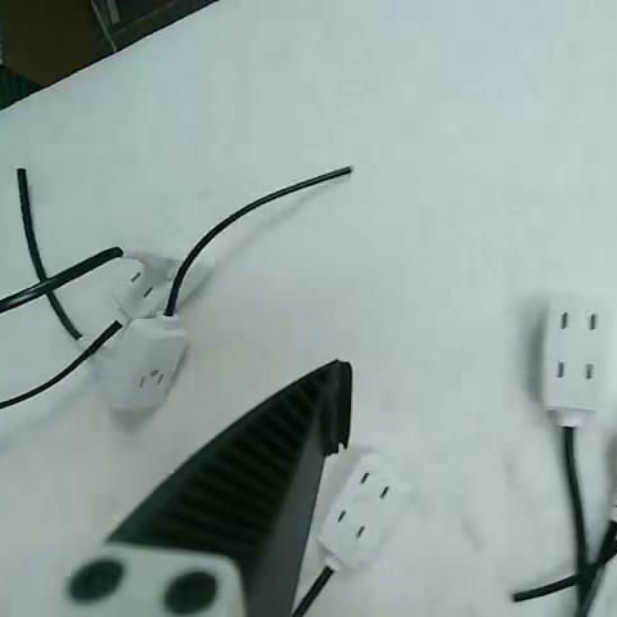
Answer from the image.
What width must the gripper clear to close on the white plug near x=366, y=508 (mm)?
The span of the white plug near x=366, y=508 from edge to edge is 31 millimetres.
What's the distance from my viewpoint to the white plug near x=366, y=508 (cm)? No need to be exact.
The depth of the white plug near x=366, y=508 is 31 centimetres.
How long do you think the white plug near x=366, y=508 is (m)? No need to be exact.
The estimated length of the white plug near x=366, y=508 is 0.06 metres.
